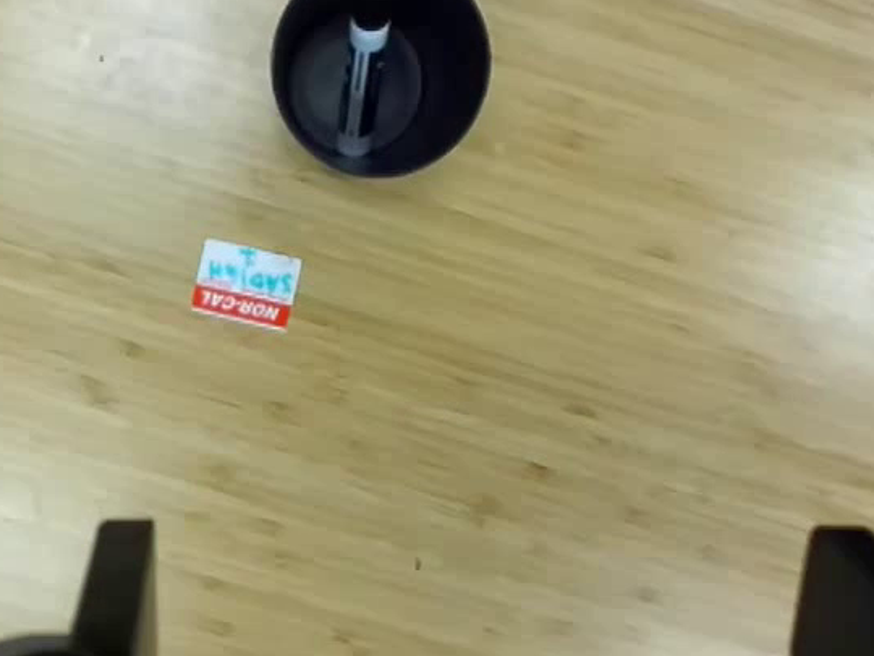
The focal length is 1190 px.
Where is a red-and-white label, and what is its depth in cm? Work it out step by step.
Location: (246, 285)
Opposite edges: (197, 274), (293, 296)
Size in pixels = √((293 − 197)² + (296 − 274)²) = 98 px
Real size ≈ 5.2 cm
Distance from the camera = focal length × real size / size in pixels = 1190 × 5.2 / 98 = 63.1 cm
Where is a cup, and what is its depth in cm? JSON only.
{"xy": [444, 76], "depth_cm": 53.7}
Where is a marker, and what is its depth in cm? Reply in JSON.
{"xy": [364, 83], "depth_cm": 53.4}
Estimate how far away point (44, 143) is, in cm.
60.5
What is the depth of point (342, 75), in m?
0.585
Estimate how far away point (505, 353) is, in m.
0.629
